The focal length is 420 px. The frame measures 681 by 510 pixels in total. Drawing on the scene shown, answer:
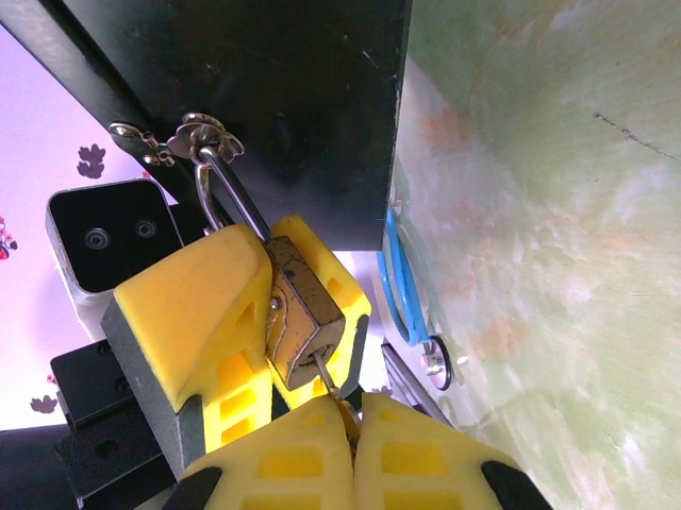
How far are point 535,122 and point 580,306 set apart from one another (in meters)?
0.068

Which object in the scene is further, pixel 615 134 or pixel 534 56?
pixel 534 56

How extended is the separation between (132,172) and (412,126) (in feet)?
1.885

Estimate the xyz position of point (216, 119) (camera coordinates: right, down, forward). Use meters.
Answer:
(-0.038, -0.041, 0.123)

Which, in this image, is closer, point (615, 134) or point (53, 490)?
point (615, 134)

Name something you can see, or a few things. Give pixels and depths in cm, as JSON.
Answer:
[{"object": "padlock", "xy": [301, 308], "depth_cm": 8.6}, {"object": "key", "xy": [349, 423], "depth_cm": 7.8}, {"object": "latch", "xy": [192, 136], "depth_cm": 12.3}]

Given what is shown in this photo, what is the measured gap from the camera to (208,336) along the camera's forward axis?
0.287 ft

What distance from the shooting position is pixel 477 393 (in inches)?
11.33

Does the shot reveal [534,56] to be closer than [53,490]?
Yes

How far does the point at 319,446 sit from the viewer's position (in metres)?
0.070

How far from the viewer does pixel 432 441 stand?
71 mm

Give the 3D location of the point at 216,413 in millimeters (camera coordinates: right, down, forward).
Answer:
(-30, 37, 97)

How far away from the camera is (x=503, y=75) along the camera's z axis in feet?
0.518

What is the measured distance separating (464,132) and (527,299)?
86 mm

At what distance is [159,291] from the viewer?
9.4 centimetres

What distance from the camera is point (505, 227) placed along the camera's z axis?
0.615ft

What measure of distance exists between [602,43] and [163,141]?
0.129 meters

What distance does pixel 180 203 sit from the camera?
0.174 meters
